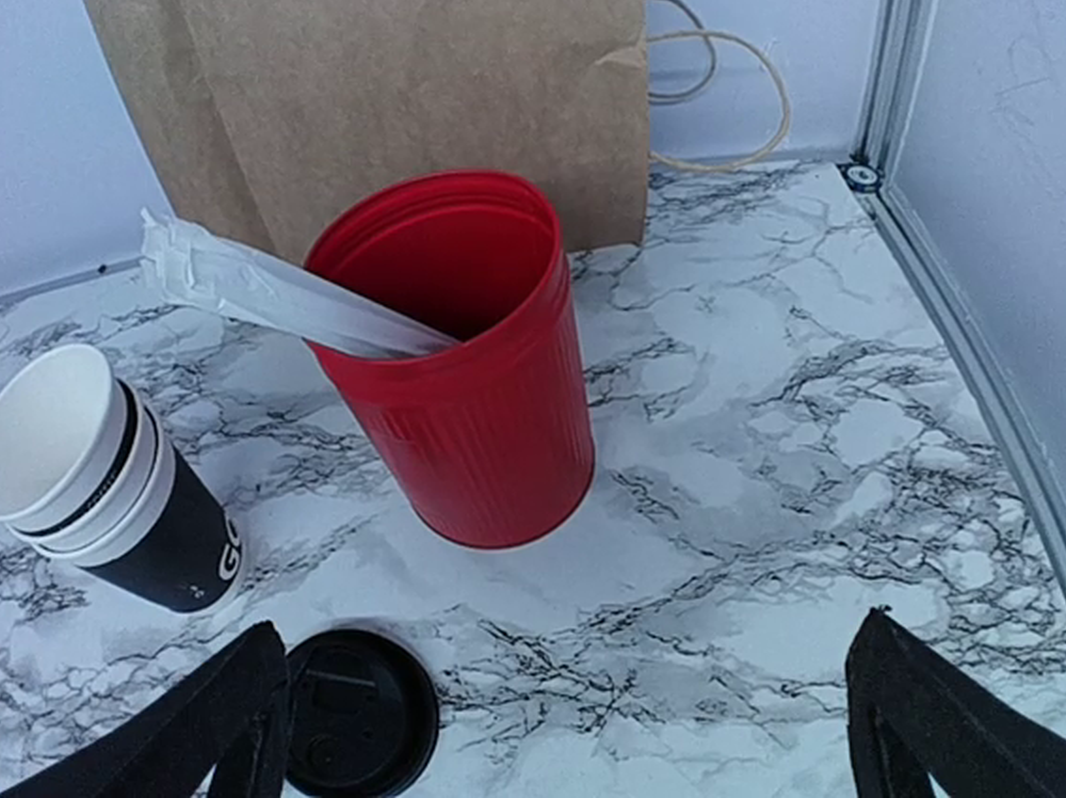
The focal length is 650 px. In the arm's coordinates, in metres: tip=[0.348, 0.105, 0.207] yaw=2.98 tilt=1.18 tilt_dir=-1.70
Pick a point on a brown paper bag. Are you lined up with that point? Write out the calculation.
Brown paper bag: at (311, 55)
Spot straight below the gripper: (609, 760)
Error right in the image ≈ -0.135 m
Error up in the image ≈ 0.301 m
Image right, in the arm's axes = (cos(yaw), sin(yaw)) = (cos(2.98), sin(2.98)) = (-0.987, 0.161)
Image up, in the arm's axes = (-sin(yaw), cos(yaw)) = (-0.161, -0.987)
Move = error right * image right + error up * image up = -0.135 * (-0.987, 0.161) + 0.301 * (-0.161, -0.987) = (0.085, -0.319) m
Target = tip + move = (0.348, 0.105) + (0.085, -0.319) = (0.433, -0.214) m
Length of the move = sqrt(0.085^2 + (-0.319)^2) = 0.330 m
Lined up (within 0.02 m)? 0.330 >= 0.02, so no
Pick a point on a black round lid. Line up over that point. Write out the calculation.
Black round lid: at (362, 695)
Spot straight below the gripper: (609, 760)
Error right in the image ≈ -0.109 m
Error up in the image ≈ 0.026 m
Image right, in the arm's axes = (cos(yaw), sin(yaw)) = (cos(2.98), sin(2.98)) = (-0.987, 0.161)
Image up, in the arm's axes = (-sin(yaw), cos(yaw)) = (-0.161, -0.987)
Move = error right * image right + error up * image up = -0.109 * (-0.987, 0.161) + 0.026 * (-0.161, -0.987) = (0.103, -0.043) m
Target = tip + move = (0.348, 0.105) + (0.103, -0.043) = (0.451, 0.062) m
Length of the move = sqrt(0.103^2 + (-0.043)^2) = 0.112 m
Lined up to begin with (within 0.02 m)? 0.112 >= 0.02, so no
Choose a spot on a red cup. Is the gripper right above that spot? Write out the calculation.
Red cup: at (479, 426)
Spot straight below the gripper: (609, 760)
Error right in the image ≈ -0.039 m
Error up in the image ≈ 0.109 m
Image right, in the arm's axes = (cos(yaw), sin(yaw)) = (cos(2.98), sin(2.98)) = (-0.987, 0.161)
Image up, in the arm's axes = (-sin(yaw), cos(yaw)) = (-0.161, -0.987)
Move = error right * image right + error up * image up = -0.039 * (-0.987, 0.161) + 0.109 * (-0.161, -0.987) = (0.021, -0.114) m
Target = tip + move = (0.348, 0.105) + (0.021, -0.114) = (0.369, -0.009) m
Length of the move = sqrt(0.021^2 + (-0.114)^2) = 0.116 m
Lined up (within 0.02 m)? 0.116 >= 0.02, so no
